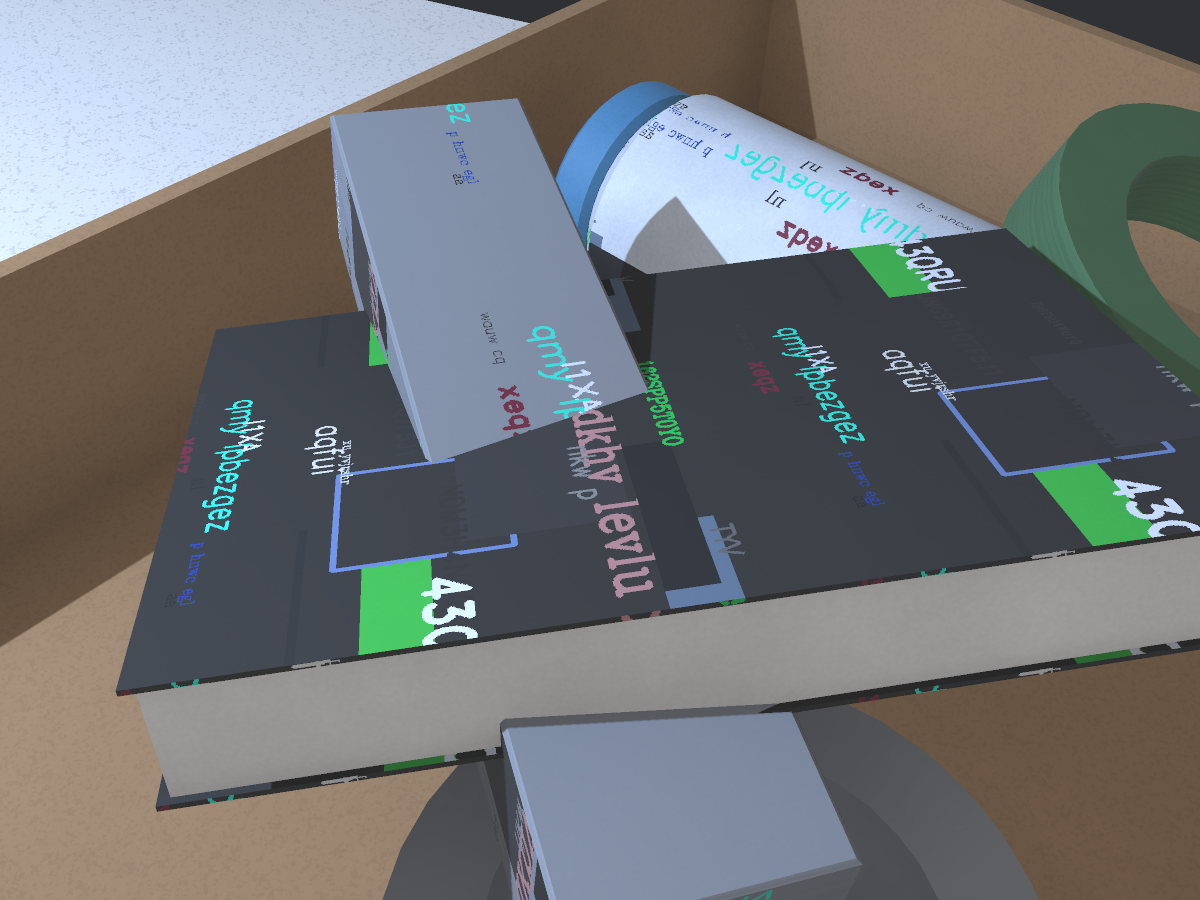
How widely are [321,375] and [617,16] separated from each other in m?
0.195

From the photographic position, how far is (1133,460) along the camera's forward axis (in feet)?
0.699

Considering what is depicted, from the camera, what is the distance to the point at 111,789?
28.1 cm

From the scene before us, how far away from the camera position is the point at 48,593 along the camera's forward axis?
0.318m

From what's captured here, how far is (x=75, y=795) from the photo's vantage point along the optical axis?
279mm

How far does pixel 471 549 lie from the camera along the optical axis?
20.6 cm

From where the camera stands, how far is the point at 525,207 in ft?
0.924

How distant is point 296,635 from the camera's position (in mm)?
191

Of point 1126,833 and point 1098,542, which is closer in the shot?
point 1098,542

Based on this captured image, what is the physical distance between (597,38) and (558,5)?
0.500 meters

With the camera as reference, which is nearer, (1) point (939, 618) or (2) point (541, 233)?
(1) point (939, 618)

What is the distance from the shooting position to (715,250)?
33.9 centimetres

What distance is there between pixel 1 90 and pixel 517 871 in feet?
1.344

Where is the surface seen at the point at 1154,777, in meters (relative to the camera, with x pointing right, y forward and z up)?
(0.122, 0.292, -0.072)

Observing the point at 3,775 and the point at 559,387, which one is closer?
the point at 559,387

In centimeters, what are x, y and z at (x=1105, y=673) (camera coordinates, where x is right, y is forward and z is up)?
(11.9, 31.3, -5.3)

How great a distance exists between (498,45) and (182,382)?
129 millimetres

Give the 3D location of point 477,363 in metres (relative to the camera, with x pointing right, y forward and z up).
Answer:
(-0.023, 0.248, 0.016)

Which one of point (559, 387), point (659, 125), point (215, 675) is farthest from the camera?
point (659, 125)

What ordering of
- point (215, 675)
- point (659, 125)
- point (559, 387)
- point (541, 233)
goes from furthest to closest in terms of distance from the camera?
1. point (659, 125)
2. point (541, 233)
3. point (559, 387)
4. point (215, 675)

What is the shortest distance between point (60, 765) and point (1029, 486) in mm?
208

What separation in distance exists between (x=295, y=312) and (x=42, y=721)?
0.128 meters

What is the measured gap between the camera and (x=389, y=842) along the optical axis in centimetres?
27.4
